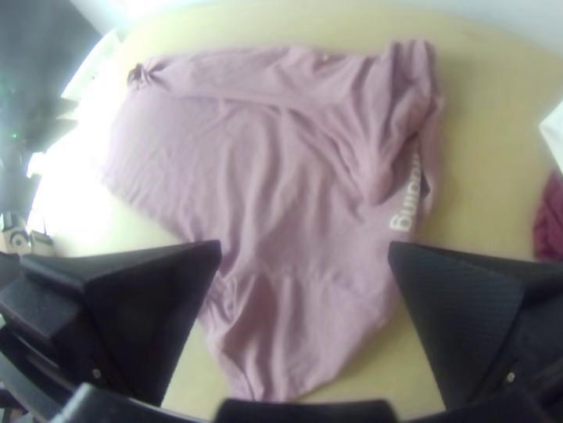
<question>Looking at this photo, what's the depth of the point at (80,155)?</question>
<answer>~474 millimetres.</answer>
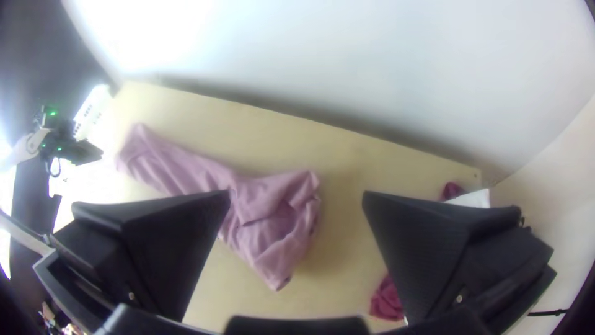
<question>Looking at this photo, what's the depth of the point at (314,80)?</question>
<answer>~493 millimetres.</answer>
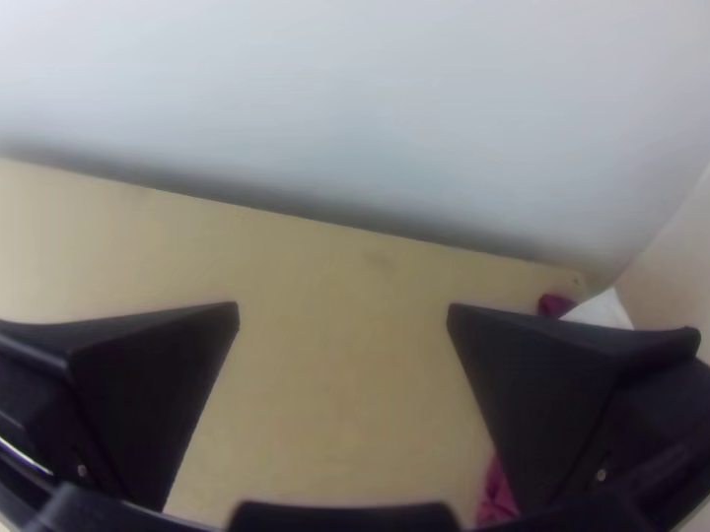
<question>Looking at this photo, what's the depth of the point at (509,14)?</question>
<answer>~254 millimetres.</answer>
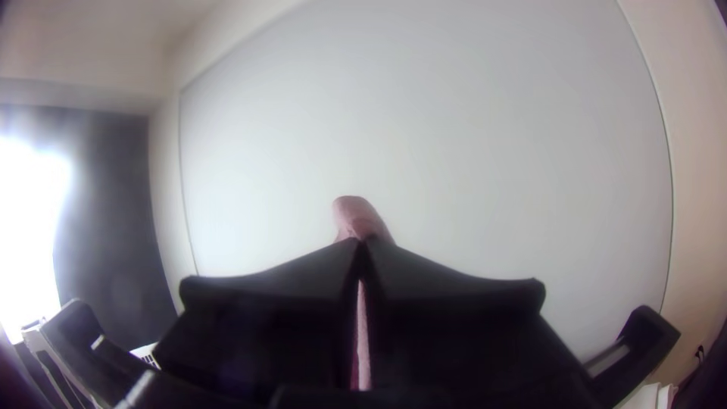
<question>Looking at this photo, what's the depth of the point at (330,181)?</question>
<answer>~696 millimetres.</answer>
